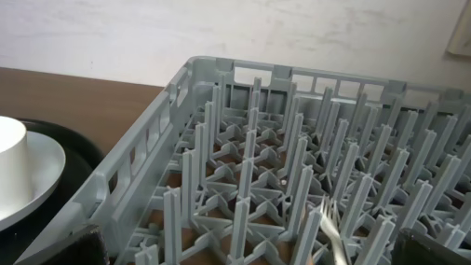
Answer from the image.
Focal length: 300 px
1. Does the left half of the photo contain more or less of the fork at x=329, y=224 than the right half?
Less
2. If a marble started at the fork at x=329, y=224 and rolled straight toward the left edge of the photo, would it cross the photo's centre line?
Yes
